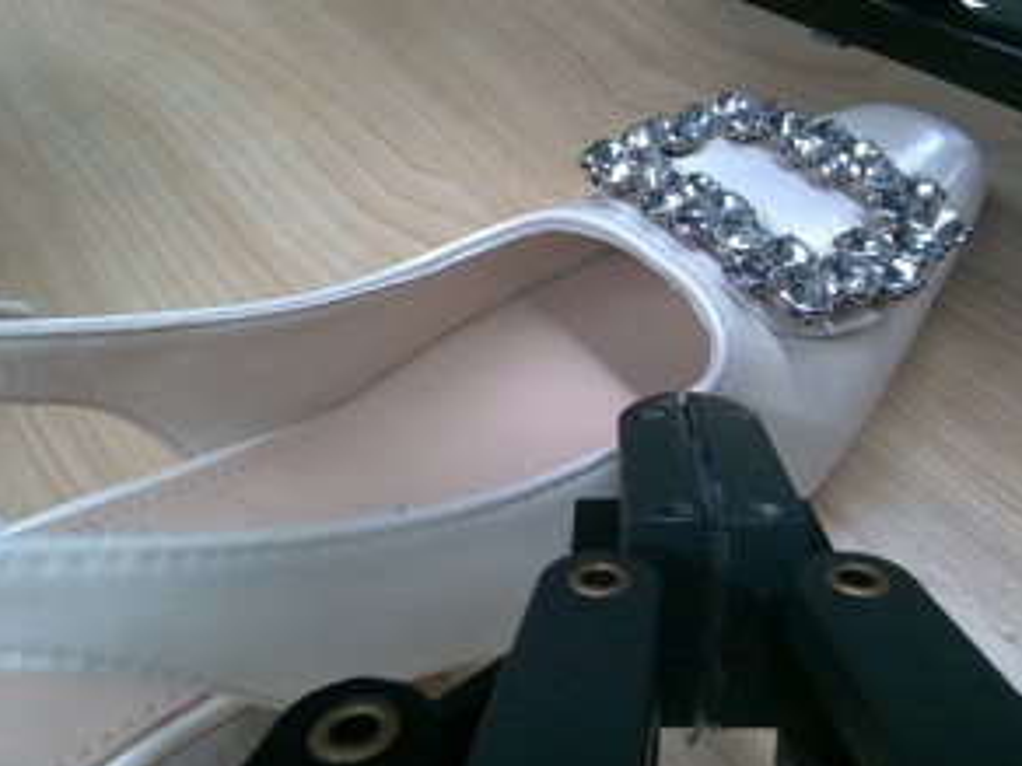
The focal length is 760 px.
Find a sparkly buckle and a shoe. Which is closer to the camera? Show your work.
Sparkly buckle: at (820, 288), depth: about 10.6 cm
Shoe: at (383, 410), depth: about 16.4 cm
Comparison: 10.6 < 16.4
Answer: sparkly buckle
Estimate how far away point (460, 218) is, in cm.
19.2
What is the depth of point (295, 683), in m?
0.104
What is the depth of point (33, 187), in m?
0.249
